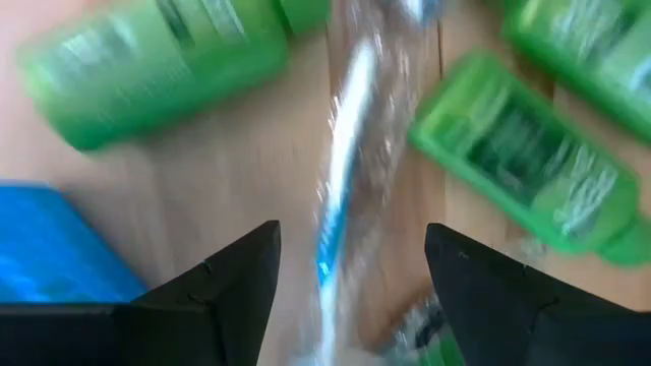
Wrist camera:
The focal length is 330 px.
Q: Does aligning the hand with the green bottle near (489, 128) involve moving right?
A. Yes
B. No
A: A. Yes
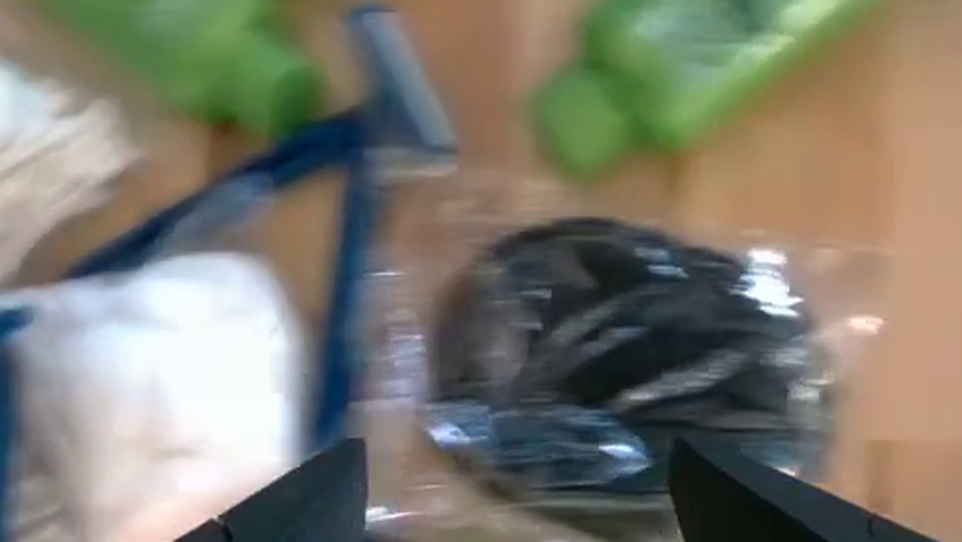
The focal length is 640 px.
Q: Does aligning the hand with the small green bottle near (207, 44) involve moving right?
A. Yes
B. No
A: B. No
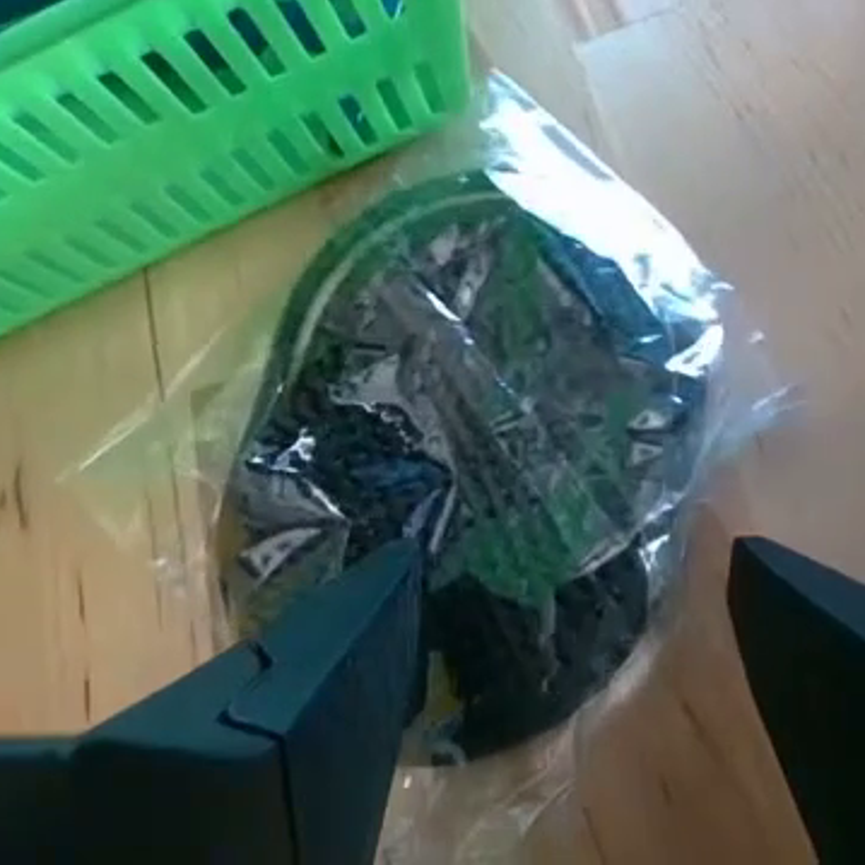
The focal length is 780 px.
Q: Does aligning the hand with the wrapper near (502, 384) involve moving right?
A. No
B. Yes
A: A. No
